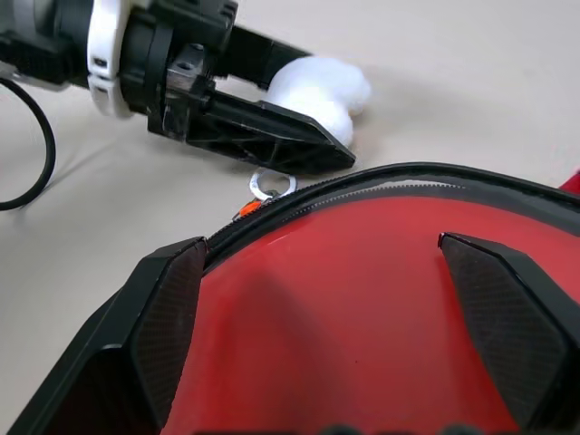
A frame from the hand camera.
(1) Going by depth from the camera, is point x=304, y=241 the nearer one relative to point x=237, y=198?
Solution: yes
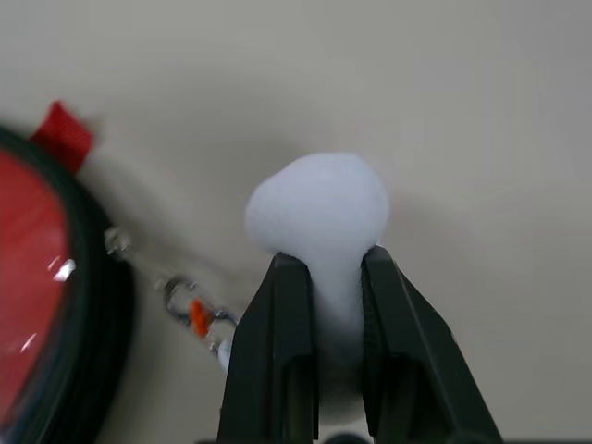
(2) Going by depth from the camera, is point x=40, y=208 the nearer one relative to the white fluffy pom-pom at pixel x=319, y=209?
Solution: no
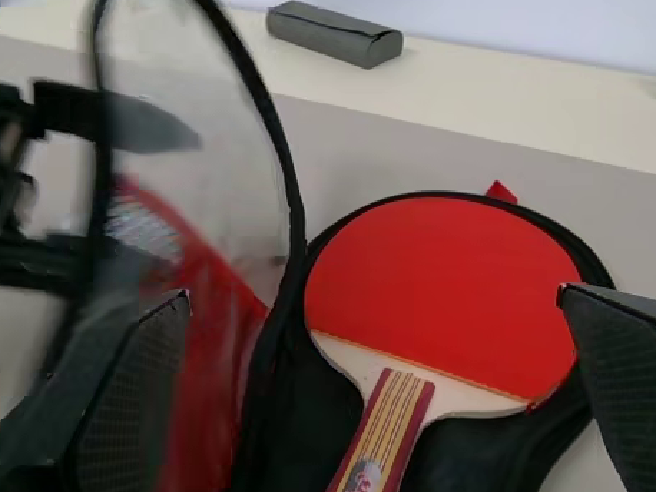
(3) Going by depth from the camera, is the case at pixel x=493, y=486 the nearer one relative to point x=330, y=248?
Solution: yes
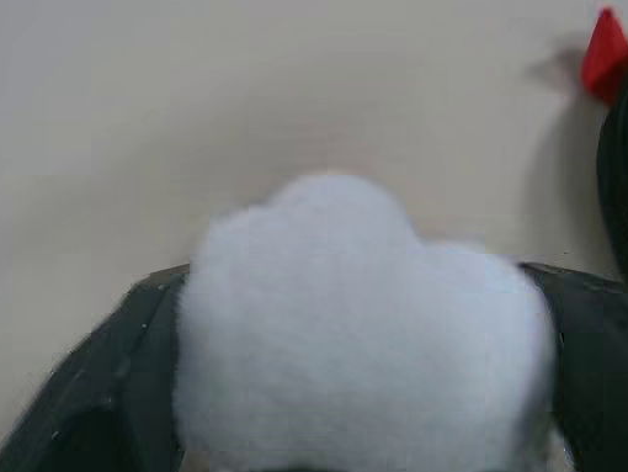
(4) Going by depth from the camera, is the pom-pom at pixel x=352, y=345 the nearer one relative to point x=567, y=154?
Solution: yes
